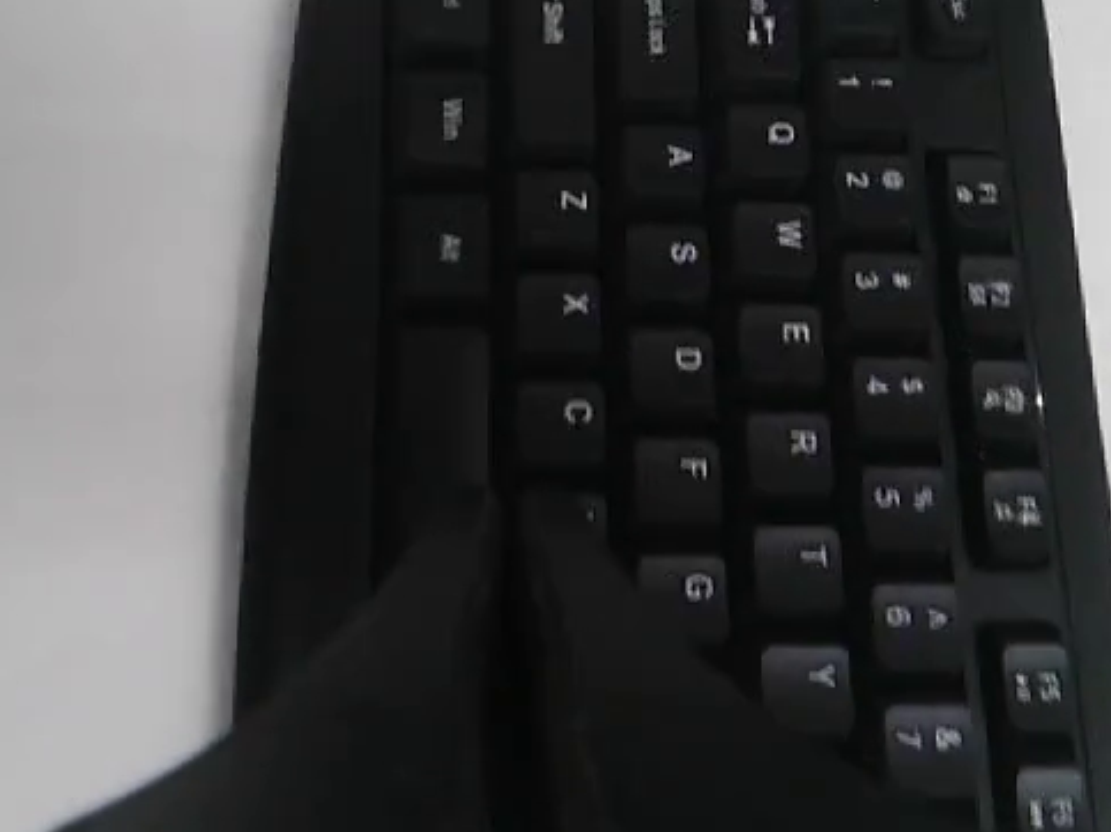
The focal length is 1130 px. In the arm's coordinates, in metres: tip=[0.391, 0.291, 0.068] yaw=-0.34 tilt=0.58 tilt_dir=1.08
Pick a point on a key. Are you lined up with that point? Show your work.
Key: pixel (803, 679)
Going straight down, the gripper lands at: (444, 600)
Offset right in the picture ≈ 0.055 m
Offset up in the picture ≈ -0.010 m
Picture right, in the arm's axes = (cos(yaw), sin(yaw)) = (cos(-0.34), sin(-0.34)) = (0.943, -0.333)
Picture up, in the arm's axes = (-sin(yaw), cos(yaw)) = (0.333, 0.943)
Move = offset right × picture right + offset up × picture up = 0.055 × (0.943, -0.333) + (-0.010) × (0.333, 0.943) = (0.049, -0.028) m
New position = tip + move = (0.391, 0.291) + (0.049, -0.028) = (0.440, 0.263) m
Distance to move = √(0.049² + (-0.028)²) = 0.056 m
Lined up (within 0.02 m)? 0.056 ≥ 0.02, so no
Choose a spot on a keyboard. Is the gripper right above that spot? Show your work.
Keyboard: pixel (707, 217)
Going straight down, the gripper lands at: (444, 600)
Offset right in the picture ≈ 0.043 m
Offset up in the picture ≈ 0.067 m
Picture right, in the arm's axes = (cos(yaw), sin(yaw)) = (cos(-0.34), sin(-0.34)) = (0.943, -0.333)
Picture up, in the arm's axes = (-sin(yaw), cos(yaw)) = (0.333, 0.943)
Move = offset right × picture right + offset up × picture up = 0.043 × (0.943, -0.333) + 0.067 × (0.333, 0.943) = (0.063, 0.049) m
New position = tip + move = (0.391, 0.291) + (0.063, 0.049) = (0.454, 0.340) m
Distance to move = √(0.063² + 0.049²) = 0.080 m
Lined up (within 0.02 m)? 0.080 ≥ 0.02, so no
